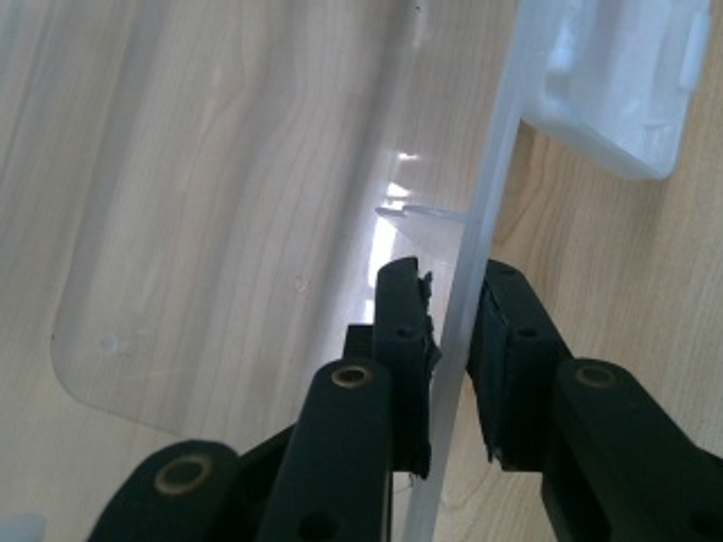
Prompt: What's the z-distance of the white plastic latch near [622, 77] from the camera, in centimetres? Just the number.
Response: 12.2

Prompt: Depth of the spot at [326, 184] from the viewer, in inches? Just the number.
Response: 8.0

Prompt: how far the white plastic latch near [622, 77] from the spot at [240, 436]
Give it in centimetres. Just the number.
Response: 18.4

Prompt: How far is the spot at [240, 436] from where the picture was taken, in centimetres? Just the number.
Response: 20.2

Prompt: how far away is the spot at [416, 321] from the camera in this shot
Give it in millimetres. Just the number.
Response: 84

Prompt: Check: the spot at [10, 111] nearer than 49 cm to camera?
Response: yes

